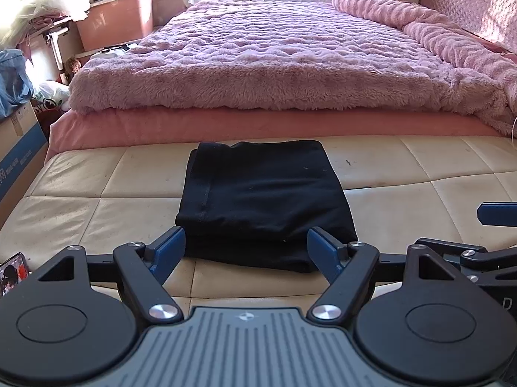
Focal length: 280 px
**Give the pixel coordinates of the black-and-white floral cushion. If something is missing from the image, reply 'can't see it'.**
can't see it

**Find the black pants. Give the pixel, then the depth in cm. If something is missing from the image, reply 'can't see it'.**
(262, 199), 38 cm

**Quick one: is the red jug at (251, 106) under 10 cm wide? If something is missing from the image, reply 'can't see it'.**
can't see it

